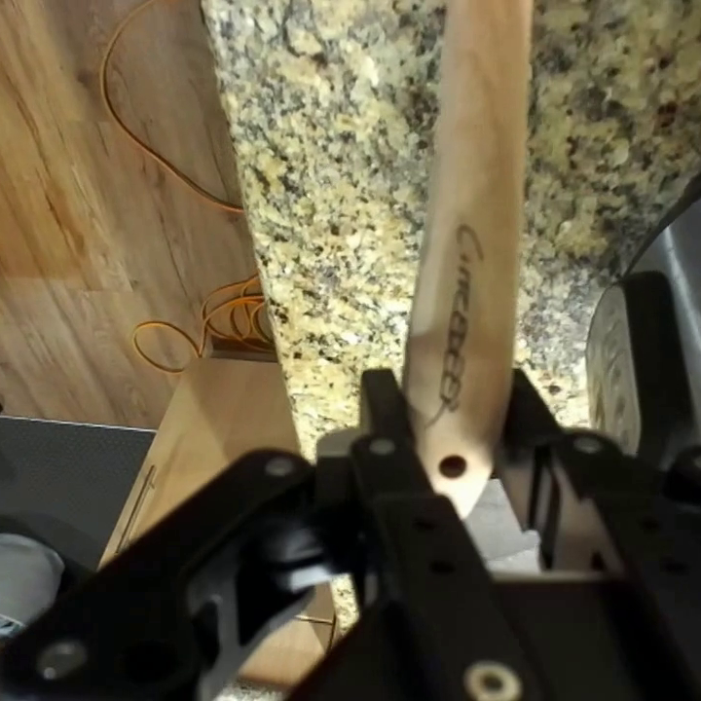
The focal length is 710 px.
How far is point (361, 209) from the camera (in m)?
0.401
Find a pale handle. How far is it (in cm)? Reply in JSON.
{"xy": [471, 223], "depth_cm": 14.4}
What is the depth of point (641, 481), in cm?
12.0
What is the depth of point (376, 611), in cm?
9.1
